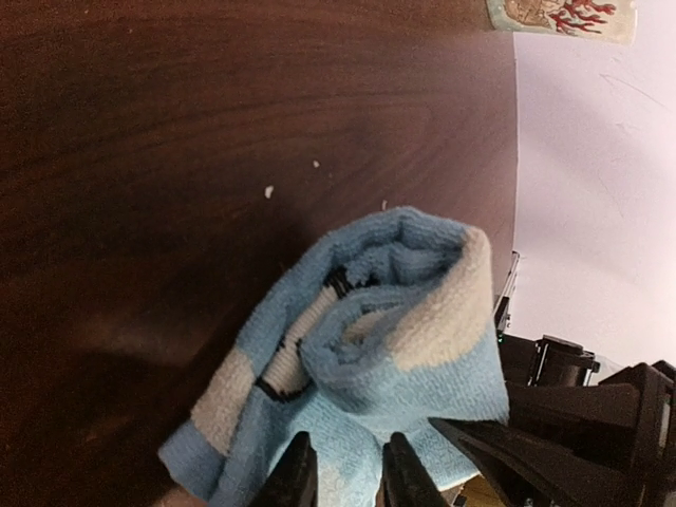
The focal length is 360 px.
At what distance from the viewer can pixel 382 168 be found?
0.144 meters

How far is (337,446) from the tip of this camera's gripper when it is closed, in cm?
3.0

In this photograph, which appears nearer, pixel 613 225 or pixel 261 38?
pixel 261 38

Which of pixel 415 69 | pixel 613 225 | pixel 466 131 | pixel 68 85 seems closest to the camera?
pixel 68 85

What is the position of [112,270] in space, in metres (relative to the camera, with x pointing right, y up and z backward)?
(-0.048, -0.001, -0.062)

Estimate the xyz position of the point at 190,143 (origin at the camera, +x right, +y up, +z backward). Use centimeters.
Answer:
(-3.5, 2.7, -7.2)

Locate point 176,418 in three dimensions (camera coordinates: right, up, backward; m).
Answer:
(-0.045, -0.041, -0.080)

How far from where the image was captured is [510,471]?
122mm

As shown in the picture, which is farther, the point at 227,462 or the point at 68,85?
the point at 227,462

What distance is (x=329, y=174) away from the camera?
4.54 inches

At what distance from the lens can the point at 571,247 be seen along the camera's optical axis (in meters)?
0.508

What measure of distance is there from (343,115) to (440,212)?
11.4 centimetres

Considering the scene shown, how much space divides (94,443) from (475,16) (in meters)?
0.337

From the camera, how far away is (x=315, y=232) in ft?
0.377

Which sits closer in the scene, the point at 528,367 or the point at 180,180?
the point at 180,180

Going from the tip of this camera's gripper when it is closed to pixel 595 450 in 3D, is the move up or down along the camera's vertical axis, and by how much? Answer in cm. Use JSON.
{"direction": "down", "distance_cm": 2.6}

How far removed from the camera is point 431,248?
0.099 m

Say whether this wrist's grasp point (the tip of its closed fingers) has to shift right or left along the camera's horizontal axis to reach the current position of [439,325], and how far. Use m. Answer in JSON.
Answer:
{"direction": "right", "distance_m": 0.021}

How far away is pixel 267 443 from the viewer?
8.3 centimetres

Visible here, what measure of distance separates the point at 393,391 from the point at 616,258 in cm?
58.2

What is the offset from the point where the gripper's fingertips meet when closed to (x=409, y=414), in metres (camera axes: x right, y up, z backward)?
(0.018, 0.007, -0.007)

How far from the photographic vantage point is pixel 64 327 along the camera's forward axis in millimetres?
54

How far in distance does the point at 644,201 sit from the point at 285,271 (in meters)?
0.570

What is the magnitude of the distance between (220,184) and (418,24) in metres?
0.141

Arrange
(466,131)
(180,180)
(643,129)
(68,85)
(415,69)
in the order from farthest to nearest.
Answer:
(643,129) > (466,131) > (415,69) > (180,180) > (68,85)

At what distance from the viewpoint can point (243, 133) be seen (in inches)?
3.30

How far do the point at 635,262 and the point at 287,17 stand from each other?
2.030ft
